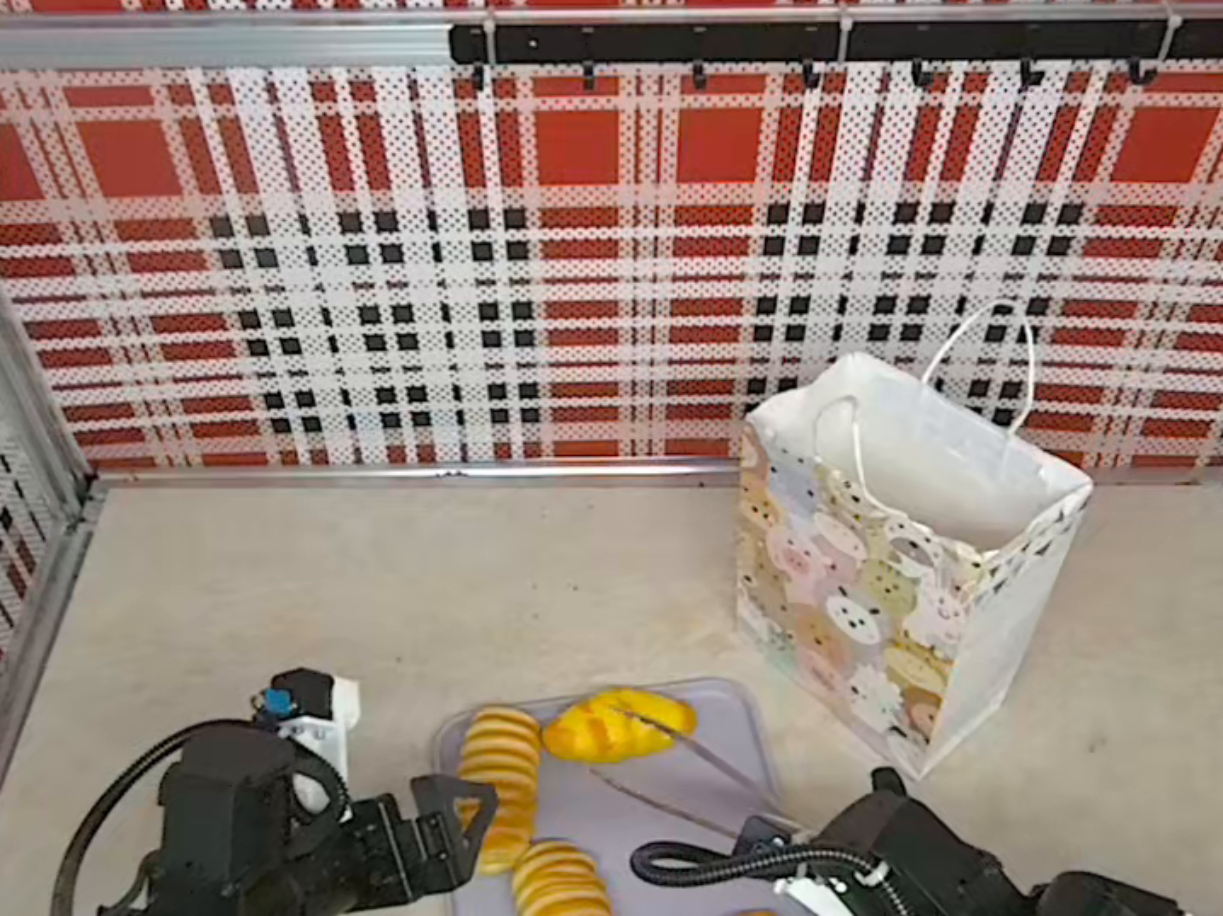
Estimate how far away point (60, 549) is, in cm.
124.3
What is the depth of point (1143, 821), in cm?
99.0
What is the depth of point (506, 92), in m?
0.972
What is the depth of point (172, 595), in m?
1.157
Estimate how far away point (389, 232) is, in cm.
107.3
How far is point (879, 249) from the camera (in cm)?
109.6
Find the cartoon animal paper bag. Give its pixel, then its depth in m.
(898, 530), 0.848 m
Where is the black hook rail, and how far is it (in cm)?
(695, 46), 90.0 cm
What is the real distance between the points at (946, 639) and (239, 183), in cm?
67.2
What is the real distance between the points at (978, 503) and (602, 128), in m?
0.419
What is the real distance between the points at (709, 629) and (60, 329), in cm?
64.8
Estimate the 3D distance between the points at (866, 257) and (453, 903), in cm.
65.5
